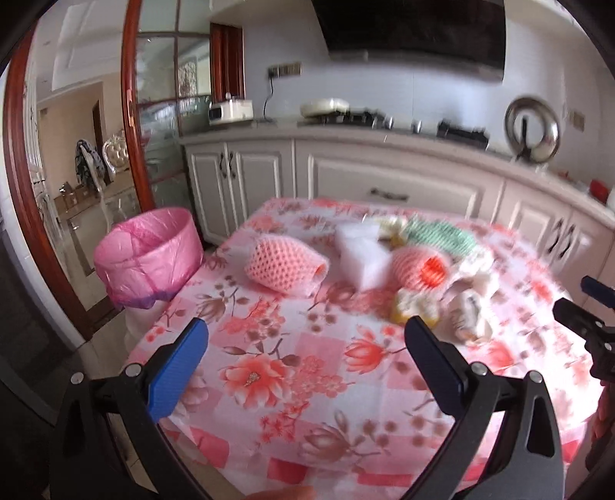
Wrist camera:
the pink floral cloth observed depth	22.5 cm
the white foam block located at (x=366, y=261)_width	7.9 cm
the white foam block located at (x=366, y=261) depth estimate	31.9 cm
the pink bag located at (x=150, y=254) distance from lens	32.5 cm
